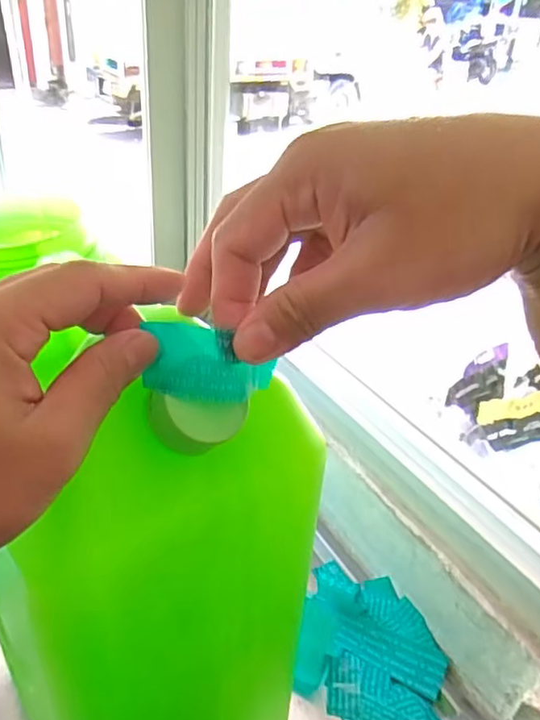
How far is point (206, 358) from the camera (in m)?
0.23
